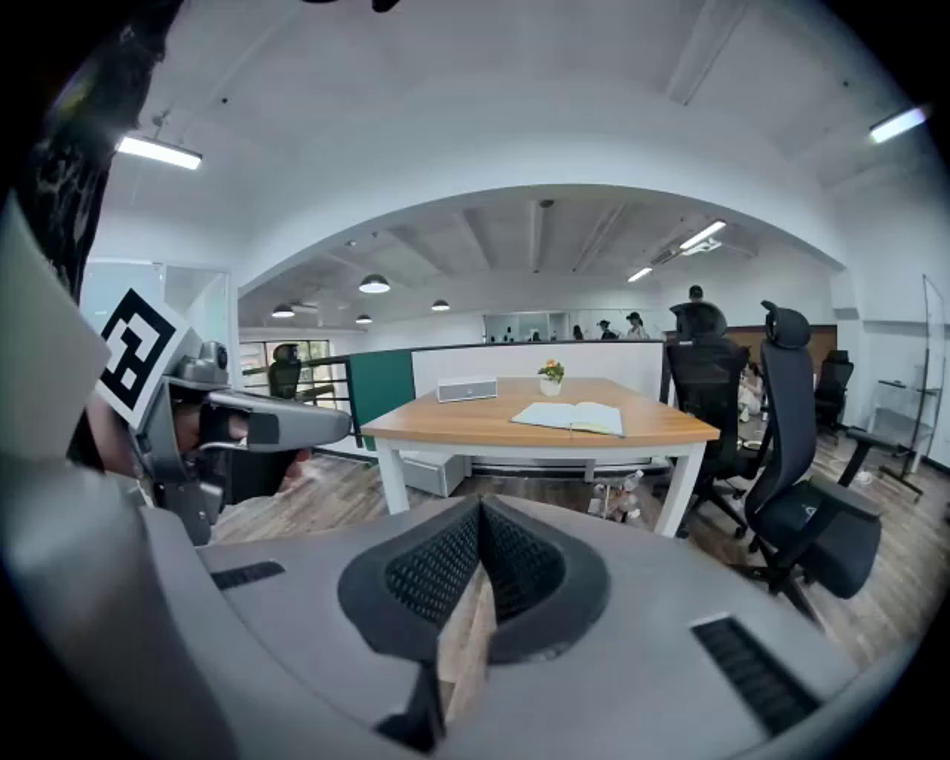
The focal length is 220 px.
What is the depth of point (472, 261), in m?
5.414
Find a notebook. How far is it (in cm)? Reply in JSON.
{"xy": [572, 420], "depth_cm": 57.2}
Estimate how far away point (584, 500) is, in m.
1.286
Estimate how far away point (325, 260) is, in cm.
377.5
